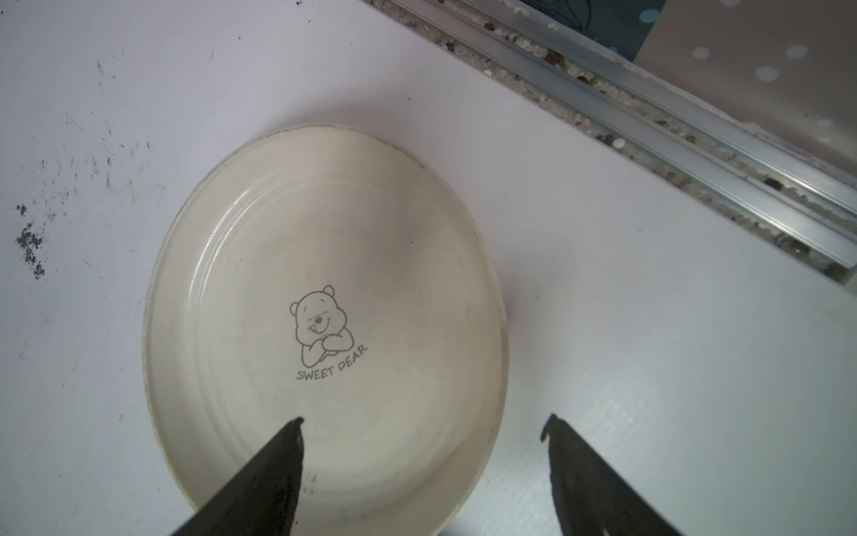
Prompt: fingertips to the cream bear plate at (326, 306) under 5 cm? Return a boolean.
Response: false

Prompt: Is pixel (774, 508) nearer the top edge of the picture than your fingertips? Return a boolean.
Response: false

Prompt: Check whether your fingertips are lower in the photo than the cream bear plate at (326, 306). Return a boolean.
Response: true

